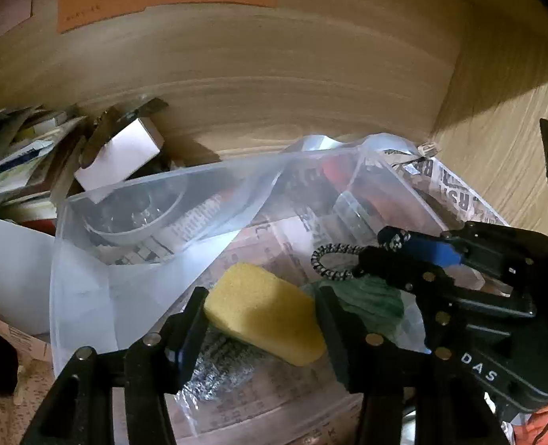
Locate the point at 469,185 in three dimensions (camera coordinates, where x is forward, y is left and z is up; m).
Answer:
(0.305, -0.324, 0.064)

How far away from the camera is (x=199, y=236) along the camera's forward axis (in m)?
0.203

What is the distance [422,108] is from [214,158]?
337 millimetres

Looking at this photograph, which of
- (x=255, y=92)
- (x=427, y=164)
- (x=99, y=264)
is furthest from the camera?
(x=427, y=164)

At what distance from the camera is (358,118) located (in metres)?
0.302

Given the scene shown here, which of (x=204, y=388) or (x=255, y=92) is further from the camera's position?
(x=255, y=92)

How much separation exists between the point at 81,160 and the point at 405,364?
210 millimetres

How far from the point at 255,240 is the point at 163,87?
17.3 cm

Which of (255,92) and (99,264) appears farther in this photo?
(255,92)

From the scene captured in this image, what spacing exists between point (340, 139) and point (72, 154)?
0.315m

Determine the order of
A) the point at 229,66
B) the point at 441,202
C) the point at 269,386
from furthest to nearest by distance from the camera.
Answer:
the point at 441,202, the point at 229,66, the point at 269,386

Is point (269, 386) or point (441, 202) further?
point (441, 202)

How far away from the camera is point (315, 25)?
0.624 feet

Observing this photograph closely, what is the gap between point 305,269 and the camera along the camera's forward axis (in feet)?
0.670

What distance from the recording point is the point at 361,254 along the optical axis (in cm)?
14.4

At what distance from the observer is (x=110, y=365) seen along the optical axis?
60 mm

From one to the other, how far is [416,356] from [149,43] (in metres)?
0.279

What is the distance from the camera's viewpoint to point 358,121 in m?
0.305

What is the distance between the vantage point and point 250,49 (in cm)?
19.4

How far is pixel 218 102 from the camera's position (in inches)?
8.93

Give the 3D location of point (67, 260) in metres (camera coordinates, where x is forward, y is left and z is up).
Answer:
(0.132, 0.154, -0.027)

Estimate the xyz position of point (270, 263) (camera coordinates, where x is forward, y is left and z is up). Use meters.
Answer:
(0.204, 0.003, -0.035)

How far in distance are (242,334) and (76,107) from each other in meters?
0.250
